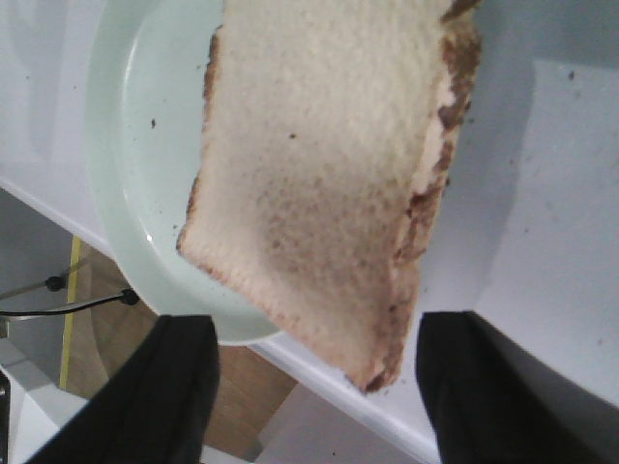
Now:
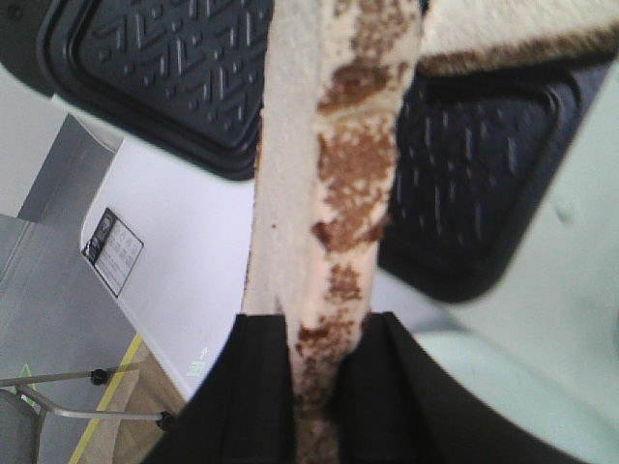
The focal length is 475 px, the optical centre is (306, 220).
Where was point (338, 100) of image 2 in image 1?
moved
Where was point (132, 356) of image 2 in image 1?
[78, 254]
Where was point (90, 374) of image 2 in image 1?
[45, 283]
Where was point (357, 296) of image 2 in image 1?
moved
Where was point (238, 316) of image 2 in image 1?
on the gripper
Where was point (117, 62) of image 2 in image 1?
out of view
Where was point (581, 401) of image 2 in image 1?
out of view
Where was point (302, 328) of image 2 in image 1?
moved
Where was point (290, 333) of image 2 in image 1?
moved
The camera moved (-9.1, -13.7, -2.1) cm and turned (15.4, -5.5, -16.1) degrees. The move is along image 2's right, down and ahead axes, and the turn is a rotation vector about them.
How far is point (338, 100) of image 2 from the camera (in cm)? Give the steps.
Same point in image 1: it moved, so can't triangulate
Depth ≈ 7.3 cm
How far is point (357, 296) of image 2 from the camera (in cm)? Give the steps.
Same point in image 1: it moved, so can't triangulate
Depth ≈ 8.5 cm
